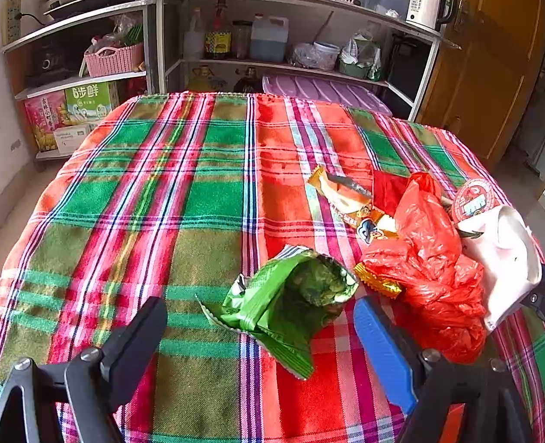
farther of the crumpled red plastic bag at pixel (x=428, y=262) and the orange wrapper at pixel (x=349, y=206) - The orange wrapper
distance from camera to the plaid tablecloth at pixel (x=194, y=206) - 18.9 cm
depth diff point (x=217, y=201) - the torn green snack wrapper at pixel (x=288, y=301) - 7.9 cm
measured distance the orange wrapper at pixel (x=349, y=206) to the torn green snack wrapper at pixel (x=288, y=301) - 9.5 cm
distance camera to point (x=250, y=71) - 108.7 cm
